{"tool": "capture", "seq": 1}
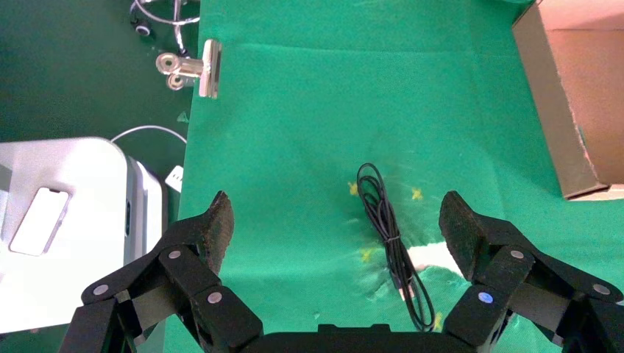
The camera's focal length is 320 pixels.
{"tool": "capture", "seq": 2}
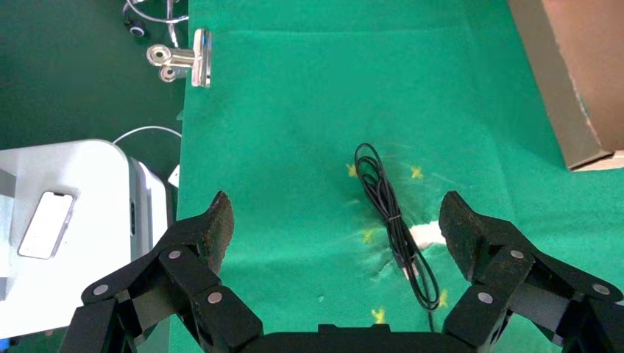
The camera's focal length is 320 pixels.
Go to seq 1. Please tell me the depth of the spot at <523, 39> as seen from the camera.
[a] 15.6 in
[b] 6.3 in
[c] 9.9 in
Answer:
[a]
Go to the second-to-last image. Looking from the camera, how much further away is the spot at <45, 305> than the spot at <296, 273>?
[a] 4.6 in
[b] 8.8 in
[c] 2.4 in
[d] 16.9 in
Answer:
[d]
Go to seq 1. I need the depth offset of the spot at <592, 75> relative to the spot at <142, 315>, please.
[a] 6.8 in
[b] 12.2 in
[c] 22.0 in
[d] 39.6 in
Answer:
[b]
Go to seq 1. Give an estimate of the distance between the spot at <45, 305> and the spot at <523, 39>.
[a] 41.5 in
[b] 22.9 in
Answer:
[a]
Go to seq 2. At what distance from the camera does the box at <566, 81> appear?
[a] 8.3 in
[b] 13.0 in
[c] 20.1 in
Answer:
[b]
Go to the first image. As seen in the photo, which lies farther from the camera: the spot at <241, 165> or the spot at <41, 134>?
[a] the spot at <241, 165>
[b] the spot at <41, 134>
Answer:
[b]
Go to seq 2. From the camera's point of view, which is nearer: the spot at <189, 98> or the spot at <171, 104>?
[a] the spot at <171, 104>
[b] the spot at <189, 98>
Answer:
[b]
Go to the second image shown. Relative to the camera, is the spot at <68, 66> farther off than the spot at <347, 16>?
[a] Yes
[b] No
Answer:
[a]
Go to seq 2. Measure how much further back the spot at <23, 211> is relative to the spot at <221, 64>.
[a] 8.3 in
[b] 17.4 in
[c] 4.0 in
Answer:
[b]
